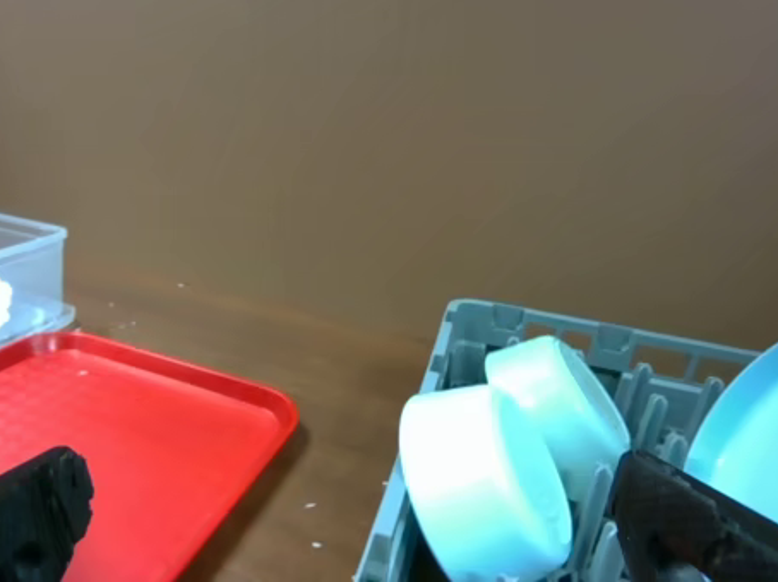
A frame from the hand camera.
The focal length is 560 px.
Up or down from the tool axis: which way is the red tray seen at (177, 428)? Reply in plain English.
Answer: Move down.
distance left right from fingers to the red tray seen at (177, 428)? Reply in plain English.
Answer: Just about 14.5 cm to the left.
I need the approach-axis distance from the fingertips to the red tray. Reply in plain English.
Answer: Still 29.2 cm.
